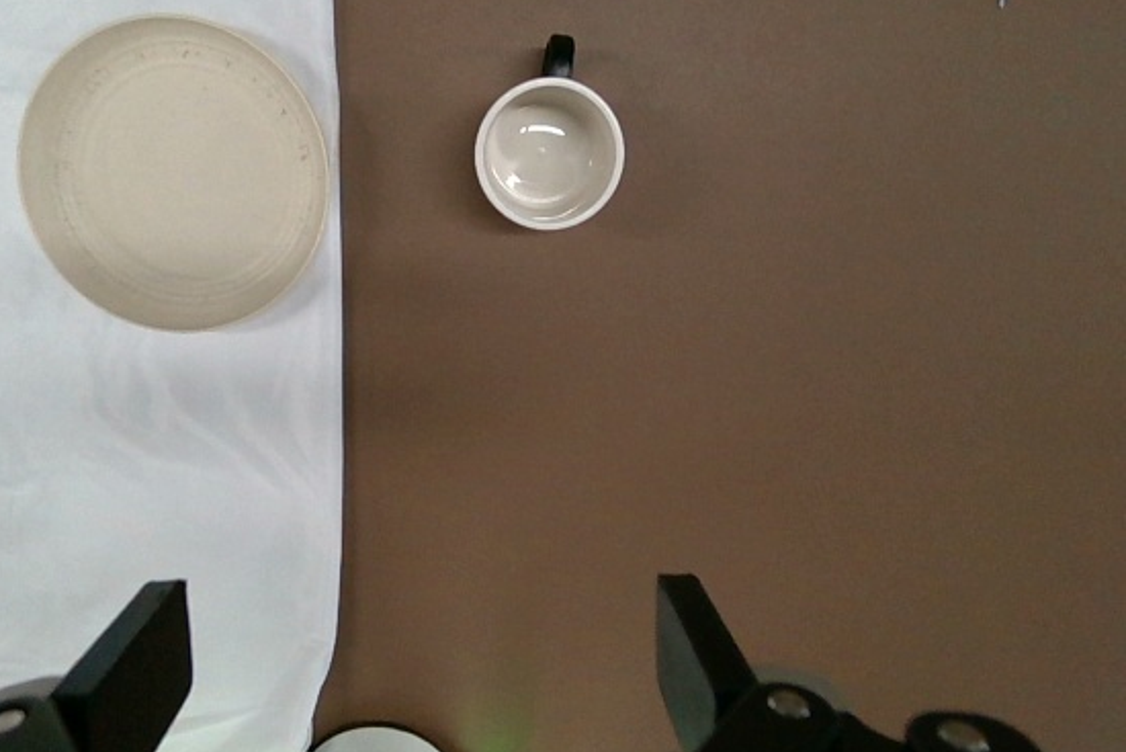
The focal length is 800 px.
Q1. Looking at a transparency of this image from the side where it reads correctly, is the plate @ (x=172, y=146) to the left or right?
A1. left

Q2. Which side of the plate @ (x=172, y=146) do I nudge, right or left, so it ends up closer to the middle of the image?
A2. left

